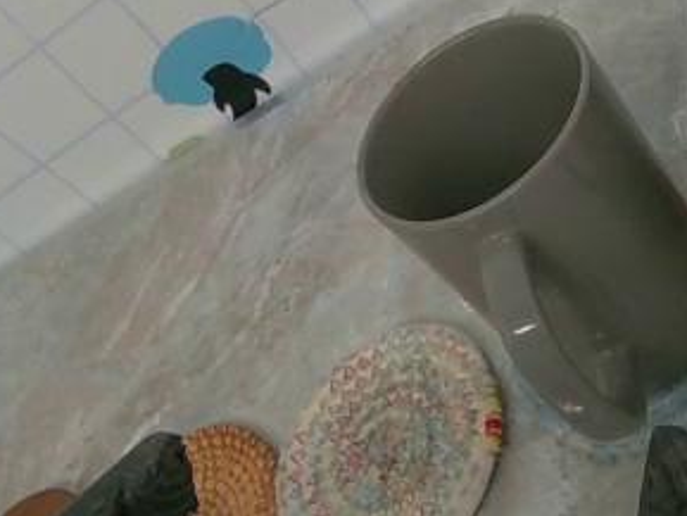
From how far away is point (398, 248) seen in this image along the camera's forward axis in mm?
448

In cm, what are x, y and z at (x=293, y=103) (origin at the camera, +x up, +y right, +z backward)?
(9.8, -3.1, -58.3)

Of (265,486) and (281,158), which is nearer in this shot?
(265,486)

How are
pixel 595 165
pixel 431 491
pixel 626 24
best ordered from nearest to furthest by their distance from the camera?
pixel 595 165
pixel 431 491
pixel 626 24

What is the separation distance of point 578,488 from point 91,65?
1.463ft

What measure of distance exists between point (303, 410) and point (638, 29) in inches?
9.25

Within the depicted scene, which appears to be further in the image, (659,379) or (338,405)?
(338,405)

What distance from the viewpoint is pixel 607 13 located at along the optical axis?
0.45 m

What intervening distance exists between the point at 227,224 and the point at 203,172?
67 mm

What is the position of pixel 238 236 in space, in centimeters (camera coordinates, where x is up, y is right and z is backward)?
(1.3, -5.9, -53.9)

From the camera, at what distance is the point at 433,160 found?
306mm

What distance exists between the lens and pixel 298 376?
1.454 ft

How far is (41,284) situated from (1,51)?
0.16 meters

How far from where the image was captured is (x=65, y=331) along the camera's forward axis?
0.60m

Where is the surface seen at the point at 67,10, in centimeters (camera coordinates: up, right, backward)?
(16.0, -17.8, -59.6)

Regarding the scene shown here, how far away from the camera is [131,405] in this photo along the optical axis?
0.51 m

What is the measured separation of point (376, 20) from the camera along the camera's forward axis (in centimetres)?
60.9

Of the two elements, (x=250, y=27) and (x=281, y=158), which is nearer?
(x=281, y=158)

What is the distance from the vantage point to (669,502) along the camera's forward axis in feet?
0.30

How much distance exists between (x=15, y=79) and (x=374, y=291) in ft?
1.10

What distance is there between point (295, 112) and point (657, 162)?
12.85 inches

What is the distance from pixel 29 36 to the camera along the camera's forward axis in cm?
61.0

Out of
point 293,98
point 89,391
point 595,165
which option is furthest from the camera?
point 293,98
